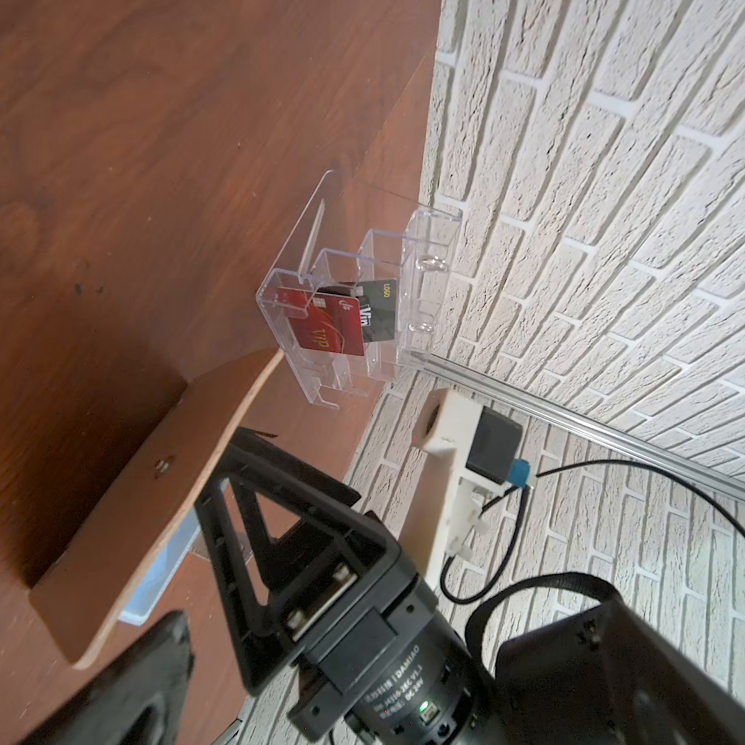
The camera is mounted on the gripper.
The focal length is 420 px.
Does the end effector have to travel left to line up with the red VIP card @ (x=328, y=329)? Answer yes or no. yes
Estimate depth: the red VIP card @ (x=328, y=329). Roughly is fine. The red VIP card @ (x=328, y=329) sits about 31 centimetres away.
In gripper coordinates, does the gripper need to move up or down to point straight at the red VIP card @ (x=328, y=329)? To aim directly at the red VIP card @ (x=328, y=329), the end effector must shift, in its own frame, down.
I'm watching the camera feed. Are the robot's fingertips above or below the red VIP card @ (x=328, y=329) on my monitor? In the frame, the robot's fingertips are below the red VIP card @ (x=328, y=329).
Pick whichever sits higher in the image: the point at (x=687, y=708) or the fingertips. In the image, the fingertips appear higher than the point at (x=687, y=708).
